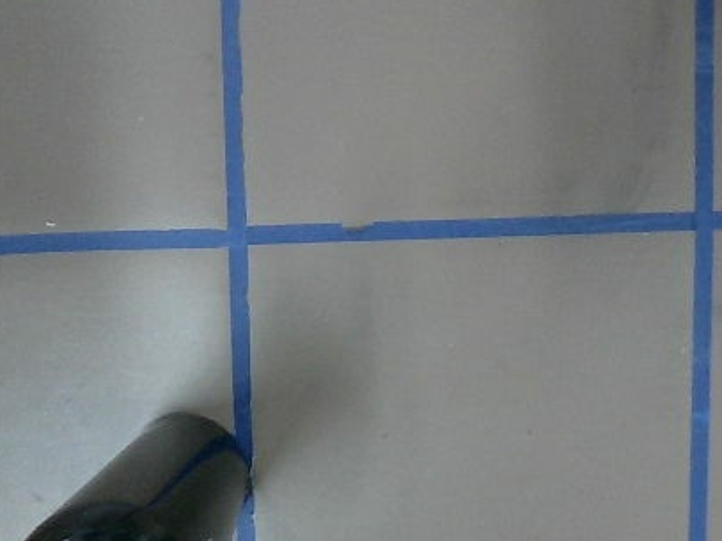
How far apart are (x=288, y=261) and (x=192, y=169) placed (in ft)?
0.225

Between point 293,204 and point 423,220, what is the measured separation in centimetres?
6.8

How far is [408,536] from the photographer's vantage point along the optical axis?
44.0cm

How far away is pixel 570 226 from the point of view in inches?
16.89

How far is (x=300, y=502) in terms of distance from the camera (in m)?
0.439

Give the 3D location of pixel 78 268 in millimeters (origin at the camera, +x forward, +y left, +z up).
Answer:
(429, 147, 1)

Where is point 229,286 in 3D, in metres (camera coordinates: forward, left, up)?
(0.430, 0.069, -0.008)

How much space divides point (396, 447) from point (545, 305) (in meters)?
0.109

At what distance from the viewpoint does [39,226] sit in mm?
427

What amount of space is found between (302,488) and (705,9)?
32.7 centimetres

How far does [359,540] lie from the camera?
1.445ft

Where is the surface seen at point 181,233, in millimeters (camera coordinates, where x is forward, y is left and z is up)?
(428, 93, 19)

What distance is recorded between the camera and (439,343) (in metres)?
0.433

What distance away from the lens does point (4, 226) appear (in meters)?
0.427

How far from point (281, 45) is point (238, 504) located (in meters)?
0.231

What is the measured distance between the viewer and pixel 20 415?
434 mm

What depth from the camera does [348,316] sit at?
1.416ft

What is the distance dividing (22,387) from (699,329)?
0.360m
